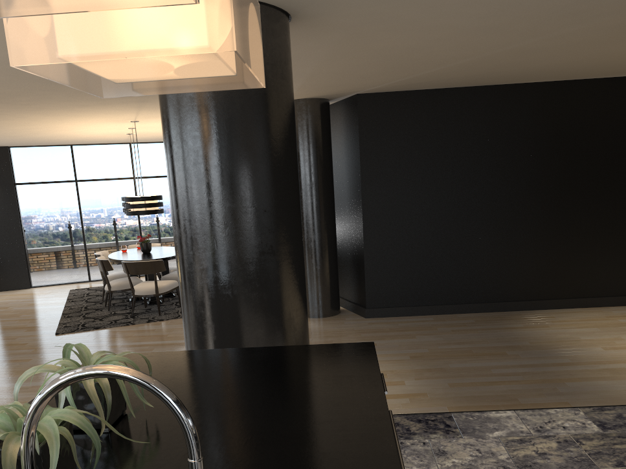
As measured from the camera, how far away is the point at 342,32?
4120 mm

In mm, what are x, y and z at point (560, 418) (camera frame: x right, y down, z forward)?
(1517, 1127, 3390)

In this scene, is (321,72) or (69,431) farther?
(321,72)

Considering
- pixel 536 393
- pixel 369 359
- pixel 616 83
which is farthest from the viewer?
pixel 616 83

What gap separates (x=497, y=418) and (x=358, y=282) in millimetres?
3973

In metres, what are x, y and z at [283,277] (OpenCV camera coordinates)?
(-0.18, 0.27, 3.52)

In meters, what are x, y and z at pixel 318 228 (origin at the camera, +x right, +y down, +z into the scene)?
(0.07, -0.08, 7.26)

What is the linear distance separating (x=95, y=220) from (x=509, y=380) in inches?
370

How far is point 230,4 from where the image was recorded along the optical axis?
54.6 inches

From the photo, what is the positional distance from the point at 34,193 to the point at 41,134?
2.31 meters

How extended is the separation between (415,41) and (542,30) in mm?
924

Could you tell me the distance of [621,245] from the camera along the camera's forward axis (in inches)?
275

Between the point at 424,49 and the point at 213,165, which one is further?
the point at 424,49

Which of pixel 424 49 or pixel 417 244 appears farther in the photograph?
pixel 417 244

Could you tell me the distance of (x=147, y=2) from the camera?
103 centimetres

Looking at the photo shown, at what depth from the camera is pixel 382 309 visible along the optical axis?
7.16m

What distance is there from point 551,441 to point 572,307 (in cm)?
439

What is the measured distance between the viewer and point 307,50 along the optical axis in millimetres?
4588

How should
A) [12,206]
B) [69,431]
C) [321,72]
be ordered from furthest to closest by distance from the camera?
[12,206] > [321,72] > [69,431]

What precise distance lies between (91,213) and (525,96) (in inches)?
337

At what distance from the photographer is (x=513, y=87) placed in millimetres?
6877

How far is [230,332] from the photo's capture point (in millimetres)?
3334

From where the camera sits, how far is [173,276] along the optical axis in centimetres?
893
